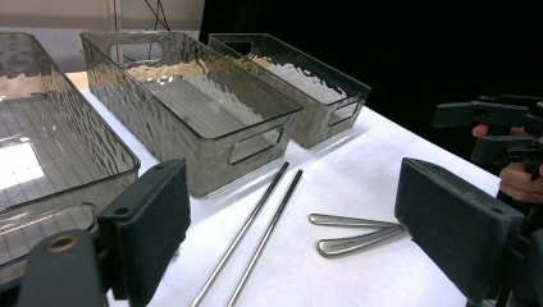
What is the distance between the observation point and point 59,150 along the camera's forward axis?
0.285 meters

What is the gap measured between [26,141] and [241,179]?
0.224 metres

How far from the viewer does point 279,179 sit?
34.0 centimetres

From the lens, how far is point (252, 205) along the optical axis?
11.77 inches

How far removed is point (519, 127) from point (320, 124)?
0.703 ft

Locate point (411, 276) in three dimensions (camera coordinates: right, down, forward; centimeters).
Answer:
(14.0, 12.3, 27.6)

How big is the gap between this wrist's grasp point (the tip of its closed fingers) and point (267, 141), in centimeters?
28.6

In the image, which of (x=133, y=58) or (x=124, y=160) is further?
(x=133, y=58)

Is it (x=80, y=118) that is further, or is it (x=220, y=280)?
(x=80, y=118)

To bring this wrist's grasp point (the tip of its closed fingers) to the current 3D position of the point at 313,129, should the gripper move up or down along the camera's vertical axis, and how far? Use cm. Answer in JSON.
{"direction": "up", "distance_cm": 4.1}

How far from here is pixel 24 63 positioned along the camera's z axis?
320 millimetres

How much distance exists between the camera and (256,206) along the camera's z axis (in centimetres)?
29.5

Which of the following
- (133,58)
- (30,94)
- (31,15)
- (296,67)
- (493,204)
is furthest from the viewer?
(31,15)

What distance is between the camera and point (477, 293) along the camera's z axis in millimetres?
67

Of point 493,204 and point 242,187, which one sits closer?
point 493,204

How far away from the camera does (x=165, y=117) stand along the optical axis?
27.0 centimetres

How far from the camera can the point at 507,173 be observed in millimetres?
273

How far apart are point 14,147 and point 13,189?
2.41 inches

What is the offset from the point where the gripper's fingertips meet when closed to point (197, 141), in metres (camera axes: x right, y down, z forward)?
(-0.074, -0.018, 0.132)

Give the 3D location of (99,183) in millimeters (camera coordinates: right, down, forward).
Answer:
(-111, 19, 177)

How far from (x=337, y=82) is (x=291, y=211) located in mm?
297

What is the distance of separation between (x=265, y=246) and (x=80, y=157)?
0.210m

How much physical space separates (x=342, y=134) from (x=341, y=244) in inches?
9.33

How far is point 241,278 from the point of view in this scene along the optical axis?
0.231 metres

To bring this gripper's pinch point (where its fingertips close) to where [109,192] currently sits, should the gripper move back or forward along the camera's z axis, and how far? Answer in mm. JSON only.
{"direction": "forward", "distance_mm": 74}

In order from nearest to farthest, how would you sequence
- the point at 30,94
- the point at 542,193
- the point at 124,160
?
the point at 124,160 < the point at 542,193 < the point at 30,94

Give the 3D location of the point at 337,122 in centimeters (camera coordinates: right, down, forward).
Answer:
(10.2, -4.9, 43.1)
